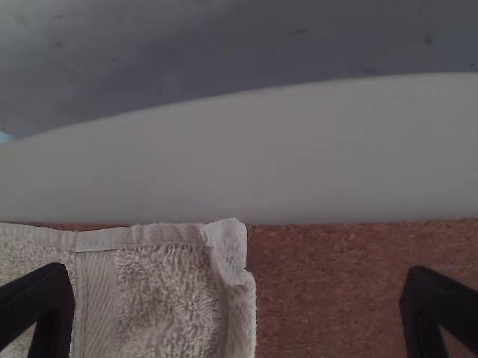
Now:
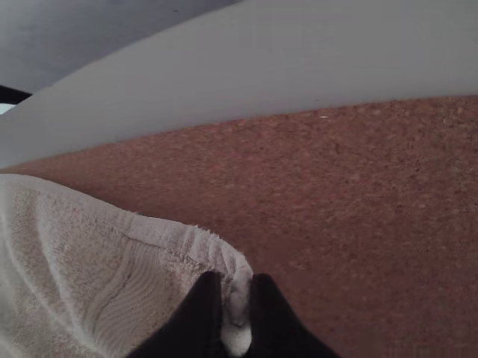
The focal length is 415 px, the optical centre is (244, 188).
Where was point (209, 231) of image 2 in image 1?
moved
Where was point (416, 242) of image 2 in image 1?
[297, 351]
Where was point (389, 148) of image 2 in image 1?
[278, 268]
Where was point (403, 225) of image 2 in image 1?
[286, 336]
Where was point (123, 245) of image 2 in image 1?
moved
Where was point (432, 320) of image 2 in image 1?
out of view
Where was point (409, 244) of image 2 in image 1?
[291, 352]
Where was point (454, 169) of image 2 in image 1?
[338, 291]
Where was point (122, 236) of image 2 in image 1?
moved
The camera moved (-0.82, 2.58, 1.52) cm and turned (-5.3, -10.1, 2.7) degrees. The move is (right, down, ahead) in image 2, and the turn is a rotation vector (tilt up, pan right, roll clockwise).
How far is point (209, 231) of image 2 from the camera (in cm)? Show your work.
Match in image 1: it moved, so can't triangulate
Estimated depth: about 15.3 cm
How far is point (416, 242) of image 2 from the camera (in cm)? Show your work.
Match in image 1: (297, 351)
Lens distortion: too large to triangulate
Estimated depth: about 11.3 cm
